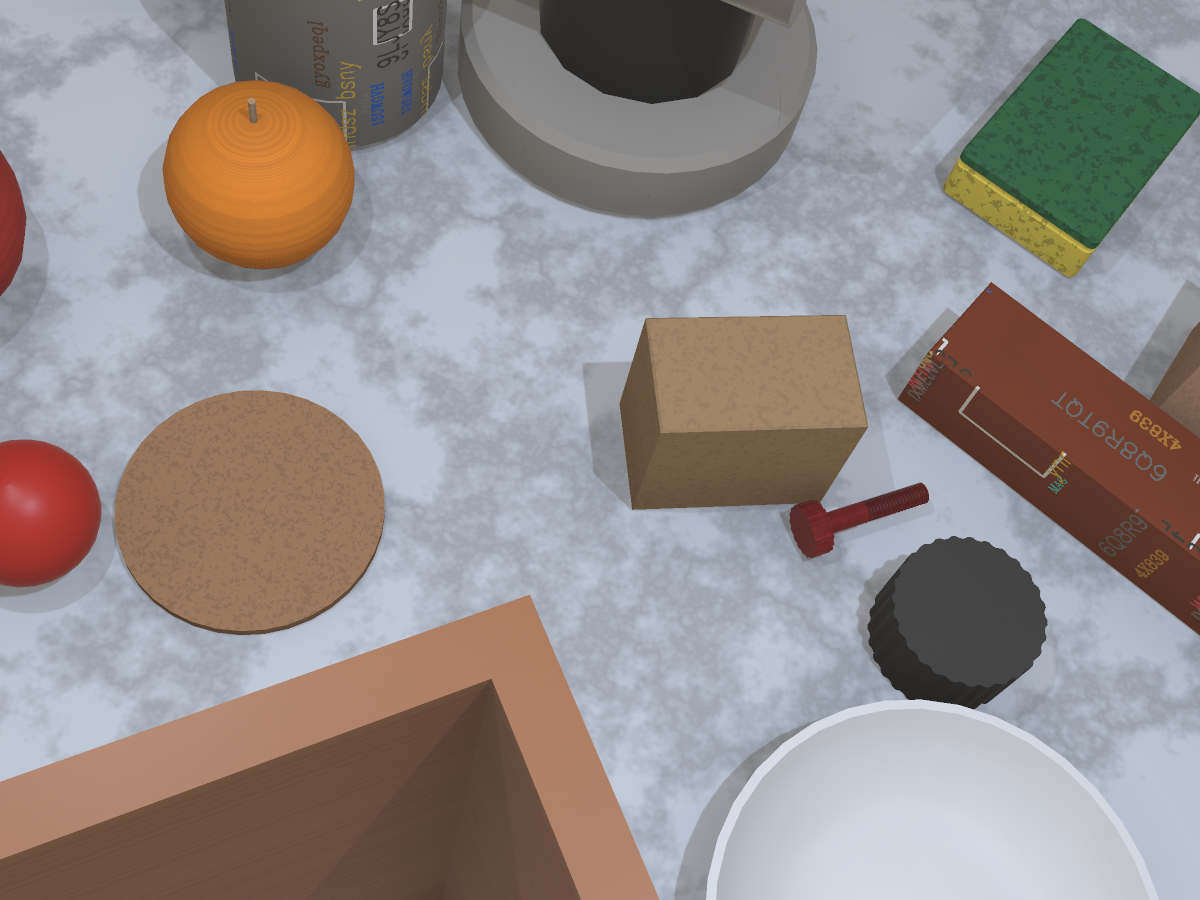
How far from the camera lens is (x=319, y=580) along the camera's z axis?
19.29 inches

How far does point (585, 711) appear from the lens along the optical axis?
486 millimetres

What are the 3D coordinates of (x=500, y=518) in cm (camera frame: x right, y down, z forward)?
(-3.4, 2.4, 51.3)

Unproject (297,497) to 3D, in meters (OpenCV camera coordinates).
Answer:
(-0.102, 0.016, 0.502)

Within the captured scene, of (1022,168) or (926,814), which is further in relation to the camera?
(1022,168)

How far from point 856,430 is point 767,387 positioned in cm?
3.2

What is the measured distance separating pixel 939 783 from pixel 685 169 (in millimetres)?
236

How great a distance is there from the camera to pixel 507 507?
51.5 centimetres

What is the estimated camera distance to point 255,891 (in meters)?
0.33

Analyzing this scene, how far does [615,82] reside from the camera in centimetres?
55.1

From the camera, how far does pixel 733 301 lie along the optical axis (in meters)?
0.57

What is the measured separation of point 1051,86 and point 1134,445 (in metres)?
0.17

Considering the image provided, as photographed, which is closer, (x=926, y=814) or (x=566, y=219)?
(x=926, y=814)

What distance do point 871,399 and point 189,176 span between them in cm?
25.6

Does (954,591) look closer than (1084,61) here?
Yes

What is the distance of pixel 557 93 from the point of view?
21.82 inches

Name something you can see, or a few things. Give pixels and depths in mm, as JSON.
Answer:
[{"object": "cap", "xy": [957, 623], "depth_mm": 487}, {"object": "box", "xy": [740, 410], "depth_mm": 474}]

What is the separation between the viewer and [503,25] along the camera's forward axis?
1.855 ft
